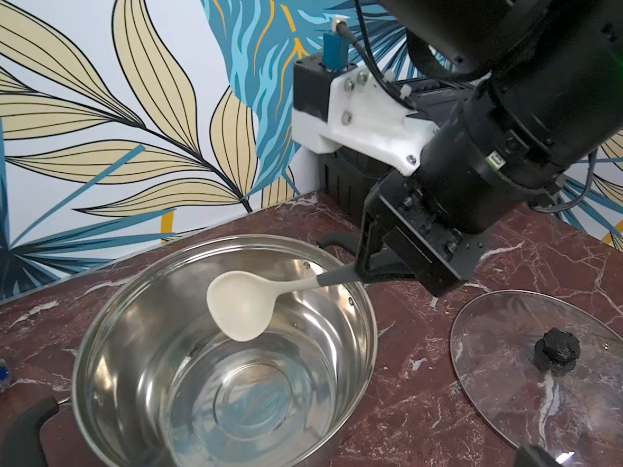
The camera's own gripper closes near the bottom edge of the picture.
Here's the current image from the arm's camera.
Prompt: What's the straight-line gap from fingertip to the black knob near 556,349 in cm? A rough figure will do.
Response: 40 centimetres

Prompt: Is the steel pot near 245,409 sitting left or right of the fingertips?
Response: left

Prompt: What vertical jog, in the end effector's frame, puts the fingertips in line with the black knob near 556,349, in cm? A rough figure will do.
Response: down 19 centimetres

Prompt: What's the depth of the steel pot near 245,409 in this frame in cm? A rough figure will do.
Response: 39 centimetres

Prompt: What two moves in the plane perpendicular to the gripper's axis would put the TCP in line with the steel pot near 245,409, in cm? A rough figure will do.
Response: left 11 centimetres, then down 23 centimetres

